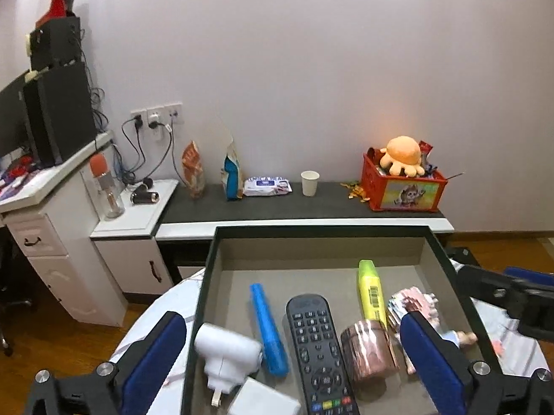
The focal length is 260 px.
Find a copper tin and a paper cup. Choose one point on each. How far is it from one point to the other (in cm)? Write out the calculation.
Copper tin: at (370, 350), depth ≈ 20.3 cm
Paper cup: at (309, 182), depth ≈ 102.6 cm
Offset across the image ≈ 32.2 cm
Depth offset = 102.6 - 20.3 = 82.3 cm
Total distance = √(offset across the image² + depth offset²) = √(32.2² + 82.3²) = 88.4 cm
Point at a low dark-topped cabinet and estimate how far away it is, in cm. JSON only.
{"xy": [297, 210], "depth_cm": 98.4}
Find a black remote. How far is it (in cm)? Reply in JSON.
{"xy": [321, 361], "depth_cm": 22.2}
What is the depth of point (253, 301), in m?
0.28
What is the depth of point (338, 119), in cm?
98.8
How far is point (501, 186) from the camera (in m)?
1.23
